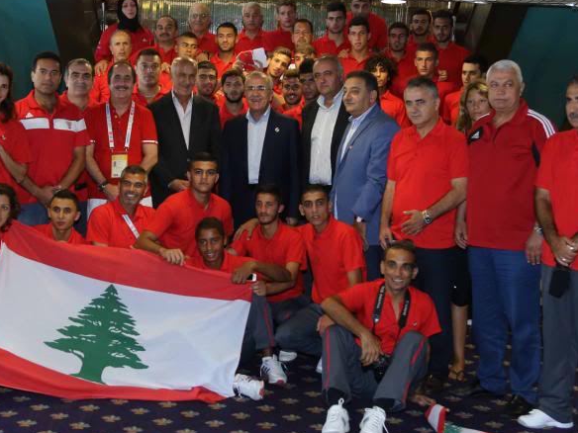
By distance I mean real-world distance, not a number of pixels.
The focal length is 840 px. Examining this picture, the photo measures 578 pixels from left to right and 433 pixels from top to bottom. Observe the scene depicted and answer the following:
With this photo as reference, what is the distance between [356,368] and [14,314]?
2018 millimetres

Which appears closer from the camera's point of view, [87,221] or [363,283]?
[363,283]

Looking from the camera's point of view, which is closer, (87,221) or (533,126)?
(533,126)

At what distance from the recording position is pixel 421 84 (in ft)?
16.9

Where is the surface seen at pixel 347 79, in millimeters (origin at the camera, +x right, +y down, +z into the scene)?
(387, -908, 5577)

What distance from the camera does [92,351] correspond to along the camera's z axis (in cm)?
490

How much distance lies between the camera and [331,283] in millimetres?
5556

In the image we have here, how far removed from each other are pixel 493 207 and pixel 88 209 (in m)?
3.02

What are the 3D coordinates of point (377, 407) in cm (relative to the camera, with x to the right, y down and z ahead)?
(46, 101, 453)

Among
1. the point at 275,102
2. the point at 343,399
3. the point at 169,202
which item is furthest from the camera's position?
the point at 275,102

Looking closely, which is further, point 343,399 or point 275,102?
point 275,102

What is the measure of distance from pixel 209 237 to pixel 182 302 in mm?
465

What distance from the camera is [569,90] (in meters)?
4.47

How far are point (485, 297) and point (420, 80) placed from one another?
4.47ft

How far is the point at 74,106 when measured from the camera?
20.0 ft

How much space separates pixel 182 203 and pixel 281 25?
339 cm

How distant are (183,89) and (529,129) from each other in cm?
255

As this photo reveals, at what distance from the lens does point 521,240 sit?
494 centimetres

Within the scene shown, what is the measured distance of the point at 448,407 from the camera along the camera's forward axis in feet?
16.6

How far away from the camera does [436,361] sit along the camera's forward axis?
211 inches

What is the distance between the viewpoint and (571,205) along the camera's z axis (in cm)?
448

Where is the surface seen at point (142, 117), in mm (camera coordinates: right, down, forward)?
(-1086, -735, 6131)

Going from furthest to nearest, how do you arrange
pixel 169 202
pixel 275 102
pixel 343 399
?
pixel 275 102
pixel 169 202
pixel 343 399
